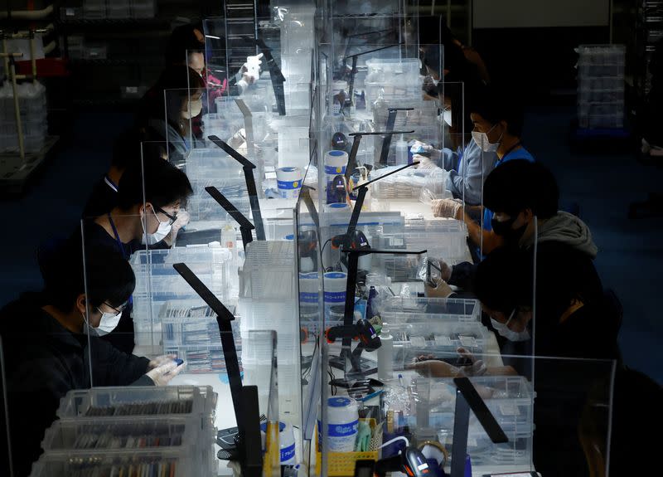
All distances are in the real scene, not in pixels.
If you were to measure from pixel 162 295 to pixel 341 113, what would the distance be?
9.23 feet

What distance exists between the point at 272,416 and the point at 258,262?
1.91 feet

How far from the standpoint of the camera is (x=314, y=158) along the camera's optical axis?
13.5 feet

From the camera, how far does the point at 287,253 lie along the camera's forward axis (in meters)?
2.65

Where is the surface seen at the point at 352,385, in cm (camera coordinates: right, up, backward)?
(6, -43, -278)

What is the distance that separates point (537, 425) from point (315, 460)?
0.59 meters

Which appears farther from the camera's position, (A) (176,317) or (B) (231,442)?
(A) (176,317)

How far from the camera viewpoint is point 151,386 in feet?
7.18

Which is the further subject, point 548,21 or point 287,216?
point 548,21

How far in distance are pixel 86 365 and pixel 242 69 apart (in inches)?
156

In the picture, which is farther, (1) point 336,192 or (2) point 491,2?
(2) point 491,2

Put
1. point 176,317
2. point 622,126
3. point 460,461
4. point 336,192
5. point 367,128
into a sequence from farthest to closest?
point 622,126 > point 367,128 > point 336,192 > point 176,317 > point 460,461

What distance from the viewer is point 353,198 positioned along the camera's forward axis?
4.36 metres

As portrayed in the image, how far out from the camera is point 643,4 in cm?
966

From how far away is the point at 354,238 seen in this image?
12.5ft

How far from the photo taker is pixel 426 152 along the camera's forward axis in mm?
4844

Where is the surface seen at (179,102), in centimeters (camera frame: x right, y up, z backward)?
(-92, 82, -567)

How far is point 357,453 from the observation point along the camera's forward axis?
8.04 feet

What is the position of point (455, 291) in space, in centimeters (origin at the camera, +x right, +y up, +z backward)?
(50, -21, -378)

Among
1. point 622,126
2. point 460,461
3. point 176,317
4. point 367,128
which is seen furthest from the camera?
point 622,126

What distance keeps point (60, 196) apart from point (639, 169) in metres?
5.11

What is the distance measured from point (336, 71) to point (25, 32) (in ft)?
12.2

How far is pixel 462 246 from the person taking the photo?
4.06 metres
